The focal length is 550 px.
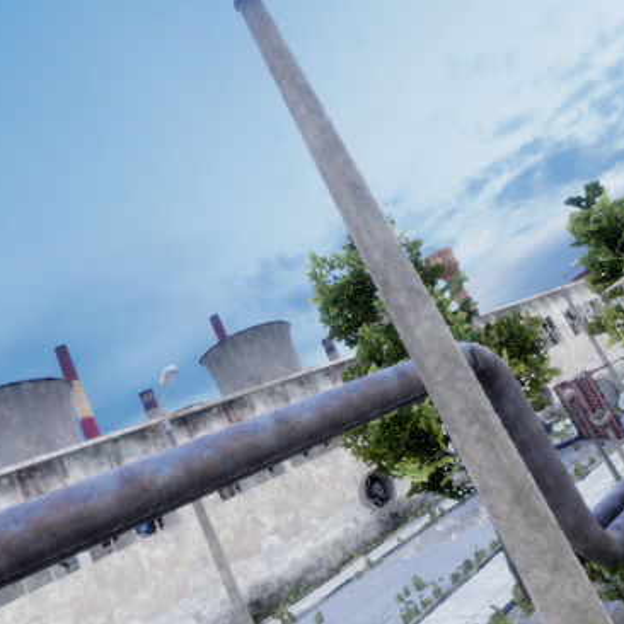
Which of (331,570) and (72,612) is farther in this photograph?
(331,570)

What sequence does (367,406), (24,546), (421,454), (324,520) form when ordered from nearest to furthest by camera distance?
(24,546) → (367,406) → (421,454) → (324,520)

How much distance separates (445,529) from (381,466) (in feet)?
43.1

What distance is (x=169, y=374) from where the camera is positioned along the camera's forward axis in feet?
66.3

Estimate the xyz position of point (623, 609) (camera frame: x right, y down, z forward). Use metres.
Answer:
(4.83, 4.61, 7.83)

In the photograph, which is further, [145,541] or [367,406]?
[145,541]

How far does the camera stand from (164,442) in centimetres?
2582

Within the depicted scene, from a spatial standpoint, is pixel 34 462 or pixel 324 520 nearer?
pixel 34 462

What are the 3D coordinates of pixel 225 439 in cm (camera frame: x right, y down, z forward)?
(-94, 147, 635)

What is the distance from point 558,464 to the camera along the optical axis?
8.81 metres

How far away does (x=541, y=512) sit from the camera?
3.73 meters

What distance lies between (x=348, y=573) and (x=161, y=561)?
819 centimetres

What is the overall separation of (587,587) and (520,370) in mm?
7731

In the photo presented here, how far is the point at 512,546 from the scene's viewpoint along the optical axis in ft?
12.3

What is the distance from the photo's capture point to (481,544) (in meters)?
17.7

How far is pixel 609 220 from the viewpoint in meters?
21.5

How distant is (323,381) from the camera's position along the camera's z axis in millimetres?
31634

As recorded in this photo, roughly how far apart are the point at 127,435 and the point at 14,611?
24.3ft

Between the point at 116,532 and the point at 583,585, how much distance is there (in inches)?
199

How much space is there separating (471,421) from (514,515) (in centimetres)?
72

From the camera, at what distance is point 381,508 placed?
93.8 ft

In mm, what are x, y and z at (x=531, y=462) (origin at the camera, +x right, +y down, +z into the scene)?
(3801, 2608, 8956)

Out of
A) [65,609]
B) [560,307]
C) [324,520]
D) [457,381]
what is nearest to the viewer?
[457,381]
